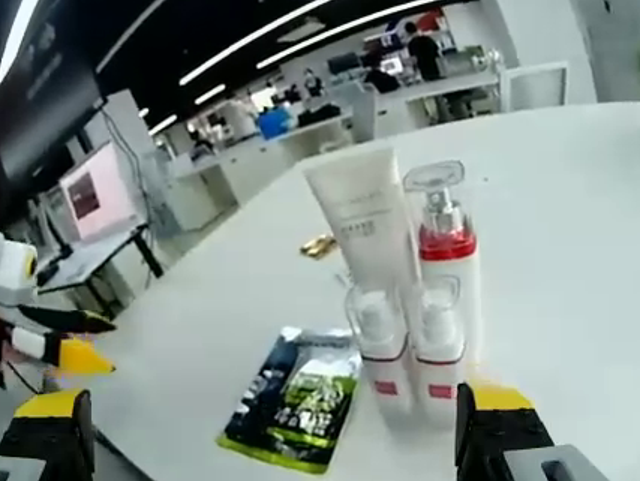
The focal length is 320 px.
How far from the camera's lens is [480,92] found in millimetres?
2762

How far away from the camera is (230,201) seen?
389.3 cm

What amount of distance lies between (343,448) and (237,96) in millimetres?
5750

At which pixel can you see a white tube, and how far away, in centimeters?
(363, 224), 20.5 centimeters

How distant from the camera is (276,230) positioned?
0.694m

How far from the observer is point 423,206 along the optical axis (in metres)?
0.181

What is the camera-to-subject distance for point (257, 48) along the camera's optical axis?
4.694 meters

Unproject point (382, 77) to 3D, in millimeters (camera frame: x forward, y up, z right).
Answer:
(4064, 2314, 964)

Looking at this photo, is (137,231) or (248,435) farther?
(137,231)

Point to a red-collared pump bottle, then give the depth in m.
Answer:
(447,258), 0.181 m

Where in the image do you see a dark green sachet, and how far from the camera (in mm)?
(293, 400), 267 mm

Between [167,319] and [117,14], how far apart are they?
3402 millimetres

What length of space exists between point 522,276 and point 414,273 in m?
0.181

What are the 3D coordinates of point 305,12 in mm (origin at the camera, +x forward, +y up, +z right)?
(4015, 3531, -86)

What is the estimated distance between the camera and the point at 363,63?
14.972ft

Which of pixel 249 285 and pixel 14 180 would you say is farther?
pixel 14 180

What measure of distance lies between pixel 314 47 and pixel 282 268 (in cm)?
543.8

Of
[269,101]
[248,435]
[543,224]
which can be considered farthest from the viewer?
[269,101]

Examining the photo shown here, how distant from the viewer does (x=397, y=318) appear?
0.180 meters

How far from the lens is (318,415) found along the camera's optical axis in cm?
24.3
